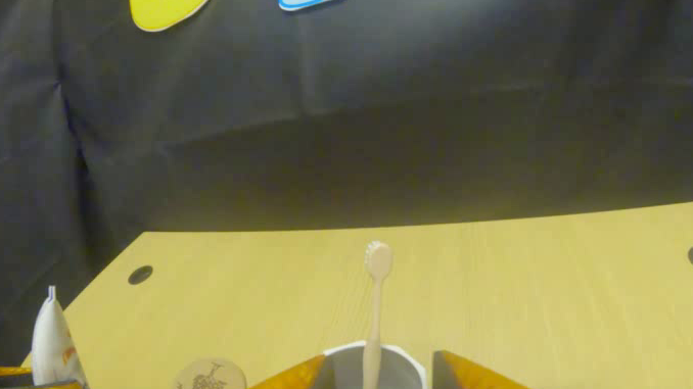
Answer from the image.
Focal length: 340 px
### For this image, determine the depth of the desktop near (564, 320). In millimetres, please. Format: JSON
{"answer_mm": 242}

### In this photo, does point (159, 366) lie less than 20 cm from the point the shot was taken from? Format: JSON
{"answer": false}

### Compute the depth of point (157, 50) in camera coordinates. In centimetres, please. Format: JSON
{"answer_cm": 49.8}

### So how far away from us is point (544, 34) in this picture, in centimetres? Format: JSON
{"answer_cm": 30.1}

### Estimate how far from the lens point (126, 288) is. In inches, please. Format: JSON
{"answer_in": 18.1}

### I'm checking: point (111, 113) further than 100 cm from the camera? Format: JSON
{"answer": false}

